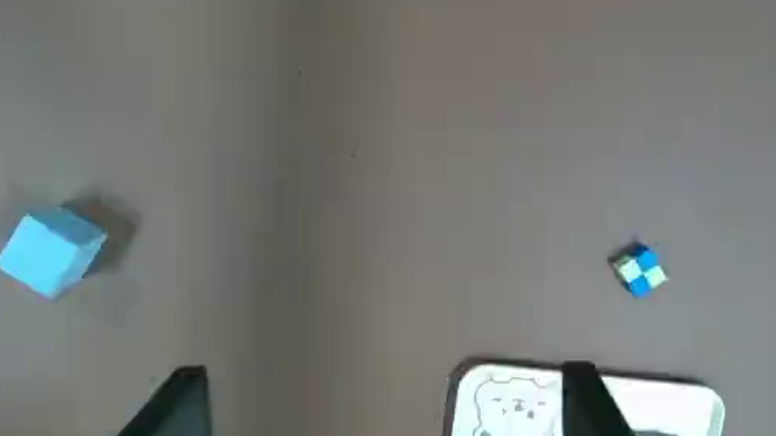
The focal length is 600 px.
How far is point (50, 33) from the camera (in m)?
0.609
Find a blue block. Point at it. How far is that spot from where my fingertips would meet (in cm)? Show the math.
Where the fingertips would meet: at (391, 367), depth ≈ 15.6 cm
Blue block: at (53, 248), depth ≈ 56.8 cm
Ahead = object depth − fingertip depth = 56.8 − 15.6 = 41.2 cm
Right of the fingertips ≈ -34.6 cm
Down from the fingertips ≈ 3.2 cm
Total distance = √(ahead² + right² + down²) = √(41.2² + (-34.6)² + 3.2²) = 53.9 cm
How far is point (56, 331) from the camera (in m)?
0.634
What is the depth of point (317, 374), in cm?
65.5
